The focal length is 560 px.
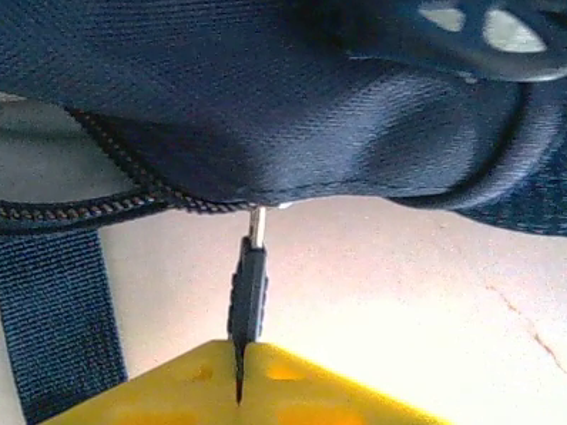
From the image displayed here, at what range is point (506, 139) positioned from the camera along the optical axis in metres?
0.099

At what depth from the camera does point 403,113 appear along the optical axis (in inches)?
3.65

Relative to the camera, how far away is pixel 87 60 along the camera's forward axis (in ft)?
0.246

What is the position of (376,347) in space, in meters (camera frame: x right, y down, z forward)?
(0.025, 0.037, 0.160)

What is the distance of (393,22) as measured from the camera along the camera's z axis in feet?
0.267

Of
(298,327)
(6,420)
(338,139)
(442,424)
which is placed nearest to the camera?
(442,424)

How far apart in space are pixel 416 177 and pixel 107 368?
0.270 ft

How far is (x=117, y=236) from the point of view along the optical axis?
13.2 cm

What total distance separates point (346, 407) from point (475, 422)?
0.115m

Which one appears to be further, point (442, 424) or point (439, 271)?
point (439, 271)

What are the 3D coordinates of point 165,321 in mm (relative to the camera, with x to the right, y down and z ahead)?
(-29, 26, 137)

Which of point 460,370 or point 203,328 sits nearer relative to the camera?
point 203,328

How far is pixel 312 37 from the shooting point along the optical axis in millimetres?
88

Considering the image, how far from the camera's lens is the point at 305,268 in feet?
0.499

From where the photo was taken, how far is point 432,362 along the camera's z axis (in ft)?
0.550

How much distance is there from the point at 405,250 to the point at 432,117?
2.97 inches

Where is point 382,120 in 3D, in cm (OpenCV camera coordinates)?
(1.6, -1.5, 9.2)

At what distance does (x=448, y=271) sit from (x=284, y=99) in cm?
10.3

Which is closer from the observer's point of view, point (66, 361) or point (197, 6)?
point (197, 6)

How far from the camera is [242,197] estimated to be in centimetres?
9.3

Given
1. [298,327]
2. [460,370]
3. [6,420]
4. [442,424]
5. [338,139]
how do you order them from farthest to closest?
[460,370] → [298,327] → [6,420] → [338,139] → [442,424]

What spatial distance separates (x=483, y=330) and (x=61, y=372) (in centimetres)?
12.0

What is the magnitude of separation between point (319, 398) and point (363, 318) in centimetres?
8.5
